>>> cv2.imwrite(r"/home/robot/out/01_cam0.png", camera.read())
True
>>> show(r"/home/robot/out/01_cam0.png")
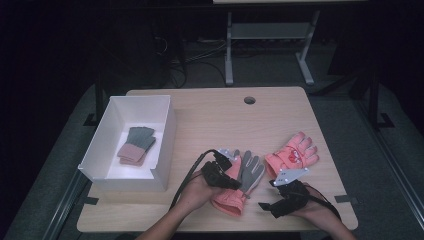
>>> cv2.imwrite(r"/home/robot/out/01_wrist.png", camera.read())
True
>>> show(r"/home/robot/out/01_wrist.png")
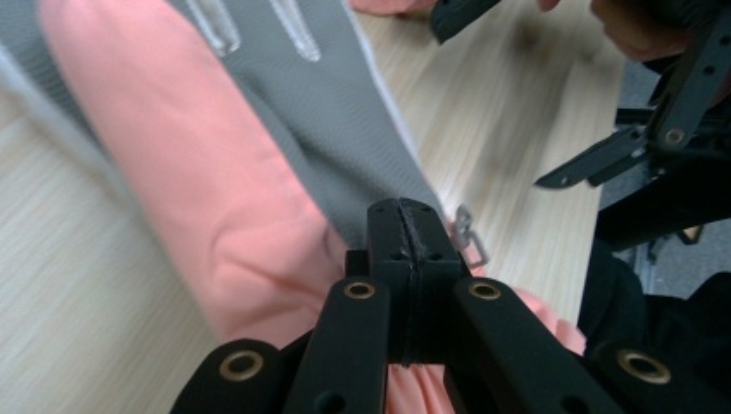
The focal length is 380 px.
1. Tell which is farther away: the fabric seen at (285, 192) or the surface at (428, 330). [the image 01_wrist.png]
The fabric seen at (285, 192)
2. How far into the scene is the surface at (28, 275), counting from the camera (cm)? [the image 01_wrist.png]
Approx. 10.7 cm
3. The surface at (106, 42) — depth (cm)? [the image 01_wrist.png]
Approx. 12.3 cm
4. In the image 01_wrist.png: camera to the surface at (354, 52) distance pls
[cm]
Approx. 16.9 cm
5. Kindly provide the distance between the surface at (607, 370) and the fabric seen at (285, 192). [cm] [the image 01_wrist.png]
Approx. 10.0 cm
